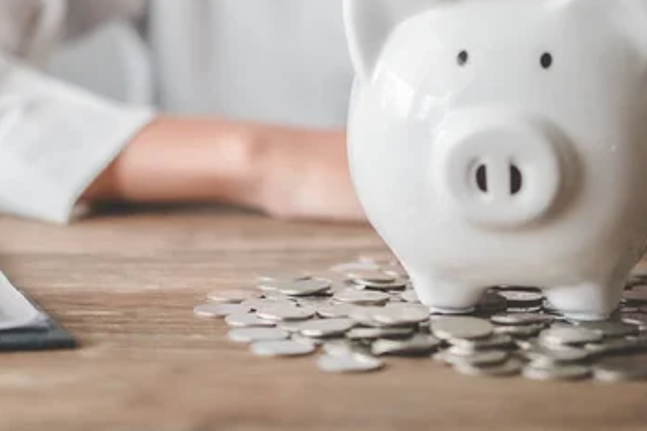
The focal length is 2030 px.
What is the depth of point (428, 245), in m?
0.773
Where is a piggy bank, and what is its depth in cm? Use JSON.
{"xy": [518, 129], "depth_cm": 74.1}
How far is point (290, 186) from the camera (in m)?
1.098
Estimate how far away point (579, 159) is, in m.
0.749
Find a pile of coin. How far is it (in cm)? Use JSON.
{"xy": [487, 334], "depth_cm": 75.9}
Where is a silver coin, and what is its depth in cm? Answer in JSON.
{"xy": [349, 363], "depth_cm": 73.1}
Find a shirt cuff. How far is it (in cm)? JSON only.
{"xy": [52, 150], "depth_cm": 113.3}
